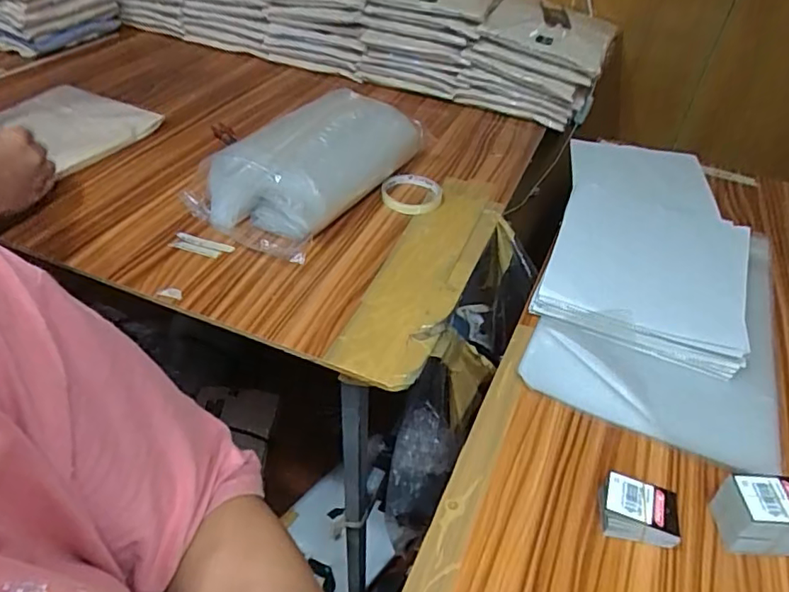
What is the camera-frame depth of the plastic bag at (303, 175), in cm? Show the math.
Edge pixels: (232, 239), (379, 100)
Actual span parallel to the image plane ~ 26.8 cm
Span in pixels = sqrt((379 - 232)**2 + (239 - 100)**2) = 202 px
Focal length ~ 560 px
Depth = focal length * actual span / span in pixels = 560 * 26.8 / 202 = 74.3 cm
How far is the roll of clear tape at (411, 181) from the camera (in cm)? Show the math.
Edge pixels: (380, 190), (442, 198)
Actual span parallel to the image plane ~ 8.6 cm
Span in pixels = sqrt((442 - 380)**2 + (198 - 190)**2) = 63 px
Depth = focal length * actual span / span in pixels = 560 * 8.6 / 63 = 76.4 cm
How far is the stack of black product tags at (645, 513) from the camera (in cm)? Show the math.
Edge pixels: (599, 509), (677, 509)
Actual span parallel to the image plane ~ 6.0 cm
Span in pixels = 677 - 599 = 78 px
Depth = focal length * actual span / span in pixels = 560 * 6.0 / 78 = 43.1 cm
